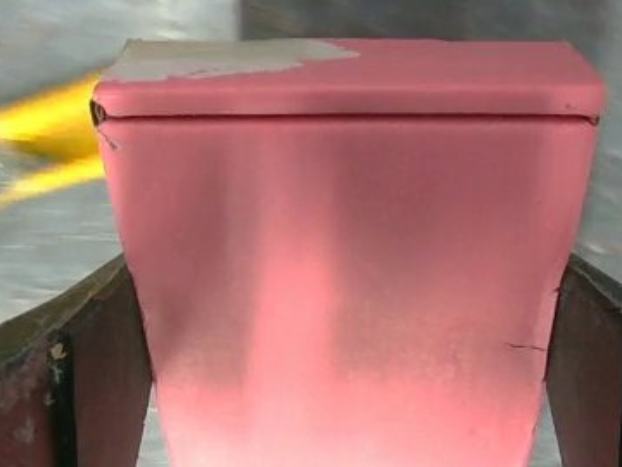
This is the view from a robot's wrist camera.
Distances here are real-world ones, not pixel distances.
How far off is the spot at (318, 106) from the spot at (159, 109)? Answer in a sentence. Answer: It comes to 25 millimeters.
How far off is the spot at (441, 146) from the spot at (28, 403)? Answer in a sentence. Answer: It comes to 69 millimeters.
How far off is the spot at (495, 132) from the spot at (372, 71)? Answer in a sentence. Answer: It comes to 23 millimeters.
